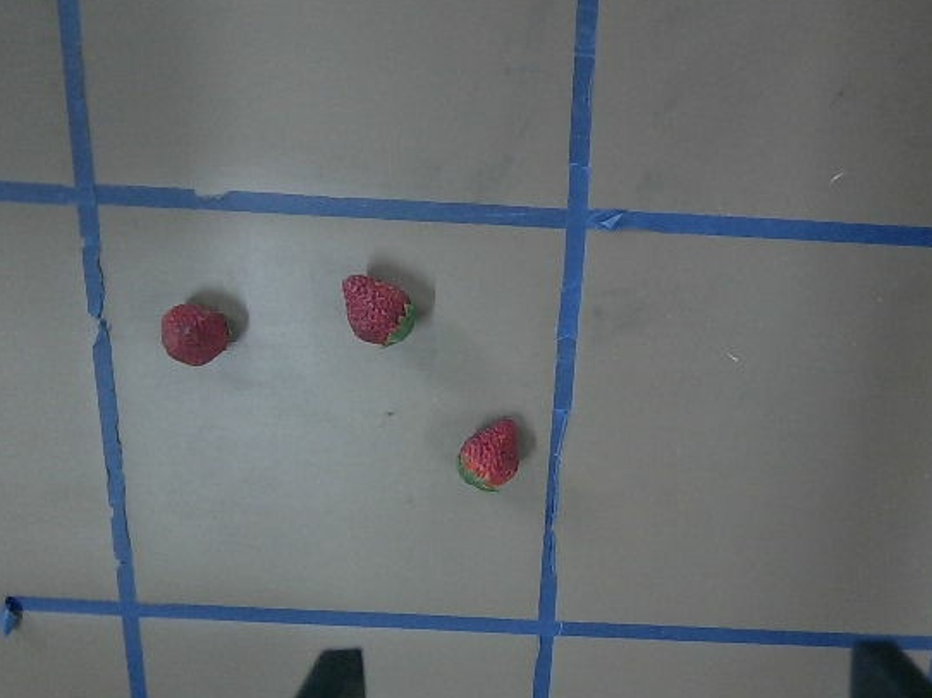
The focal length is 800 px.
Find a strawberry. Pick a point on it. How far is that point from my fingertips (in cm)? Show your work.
Where the fingertips would meet: pixel (603, 663), depth ≈ 16.0 cm
Strawberry: pixel (489, 459), depth ≈ 40.7 cm
Forward = object depth − fingertip depth = 40.7 − 16.0 = 24.7 cm
Right of the fingertips ≈ -3.9 cm
Down from the fingertips ≈ -1.5 cm
Distance = √(forward² + right² + down²) = √(24.7² + (-3.9)² + (-1.5)²) = 25.1 cm
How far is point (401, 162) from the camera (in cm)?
38.9
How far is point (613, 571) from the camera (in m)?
0.46
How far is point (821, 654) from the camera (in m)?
0.47
